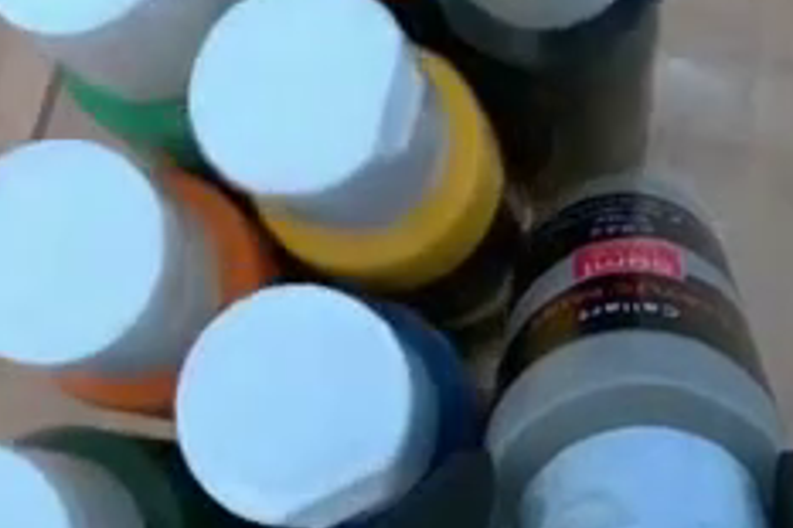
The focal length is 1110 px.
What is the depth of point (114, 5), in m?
0.122
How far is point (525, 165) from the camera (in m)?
0.170
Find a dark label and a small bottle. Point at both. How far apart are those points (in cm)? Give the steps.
Dark label: at (624, 301), depth: about 12.1 cm
Small bottle: at (103, 257), depth: about 11.9 cm
Gap in the image plane: about 5.7 cm
Depth gap = 12.1 - 11.9 = 0.2 cm
Distance = sqrt(gap in the image plane^2 + depth gap^2) = sqrt(5.7^2 + 0.2^2) = 5.7 cm
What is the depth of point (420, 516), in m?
0.089
